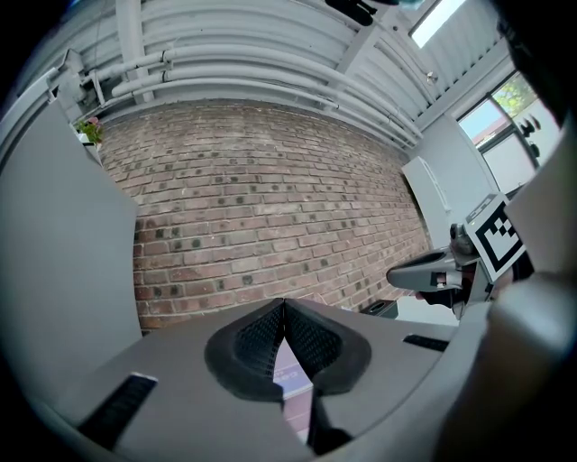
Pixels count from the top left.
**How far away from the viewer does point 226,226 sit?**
54.7 cm

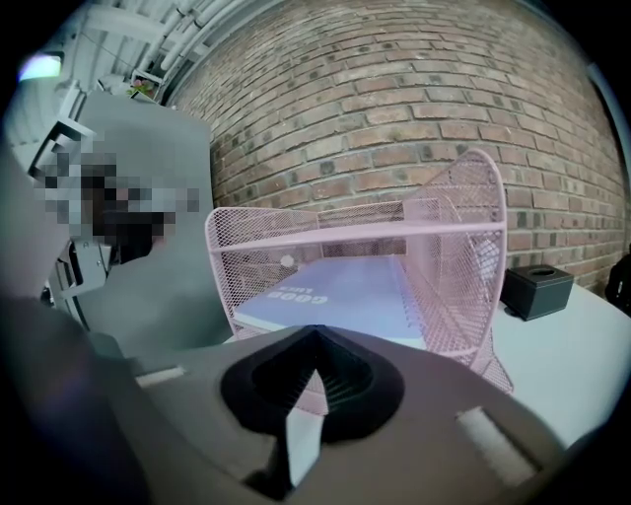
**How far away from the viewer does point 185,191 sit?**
39.1 cm

